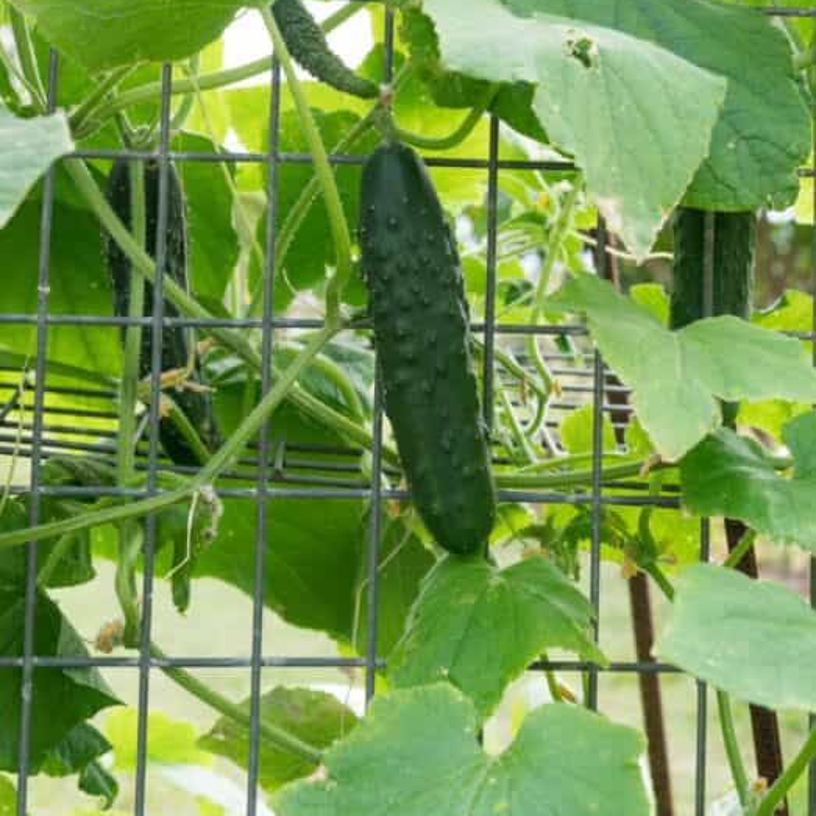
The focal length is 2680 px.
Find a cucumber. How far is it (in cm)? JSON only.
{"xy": [426, 350], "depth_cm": 114.8}
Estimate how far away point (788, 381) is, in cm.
111.4
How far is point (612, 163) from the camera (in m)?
1.07
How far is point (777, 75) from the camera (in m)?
1.21
